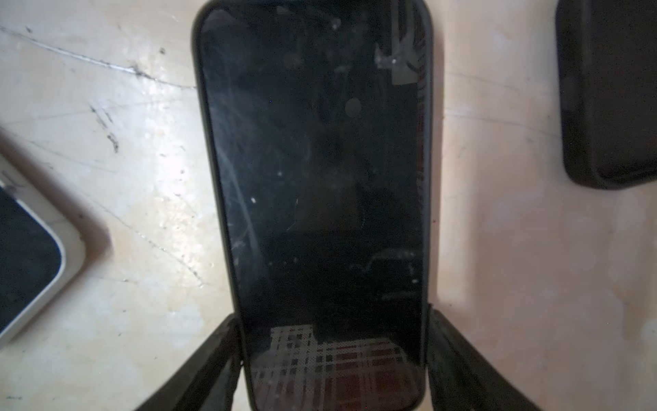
How far from the camera would you say the tabletop at x=142, y=284 is? Don't guess: give absent if it isn't shown.

0.093 m

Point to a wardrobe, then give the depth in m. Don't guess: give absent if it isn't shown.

absent

Locate a phone and estimate the distance from the camera (m). Don't guess: give absent if it isn't shown.

x=317, y=178, 0.081 m

how far is the spot at pixel x=410, y=140 from the spot at pixel x=62, y=80 in real life

0.123 m

Estimate the distance from the camera to the spot at pixel x=384, y=272.

0.088 m

